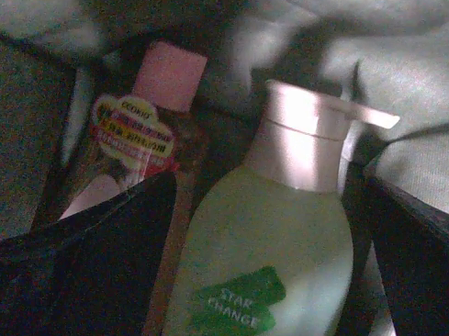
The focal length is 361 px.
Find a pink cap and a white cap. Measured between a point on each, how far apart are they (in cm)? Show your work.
Pink cap: pixel (170, 76), depth ~ 17.7 cm
White cap: pixel (296, 139), depth ~ 16.3 cm
Offset in the image plane ~ 6.9 cm
Depth offset = 17.7 - 16.3 = 1.4 cm
Total distance = sqrt(offset in the image plane**2 + depth offset**2) = sqrt(6.9**2 + 1.4**2) = 7.0 cm
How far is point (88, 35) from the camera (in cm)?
16.6
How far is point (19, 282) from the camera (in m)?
0.06
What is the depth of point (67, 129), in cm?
20.6
